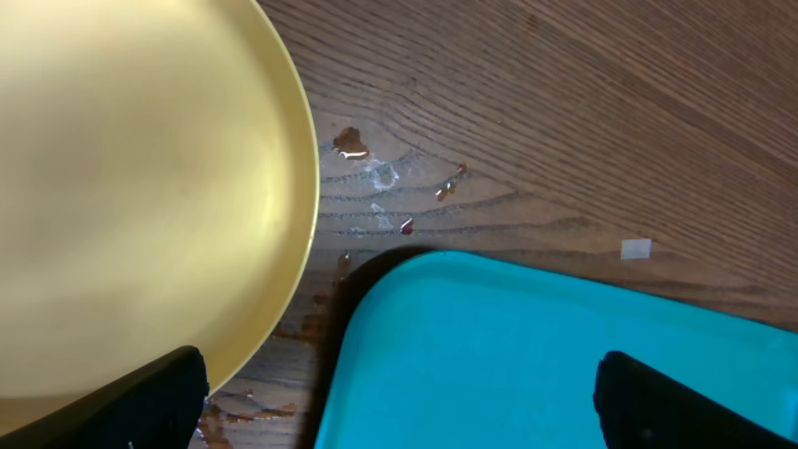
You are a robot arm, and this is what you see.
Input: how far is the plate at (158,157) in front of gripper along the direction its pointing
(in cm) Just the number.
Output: 8.2
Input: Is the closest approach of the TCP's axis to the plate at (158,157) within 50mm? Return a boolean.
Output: false
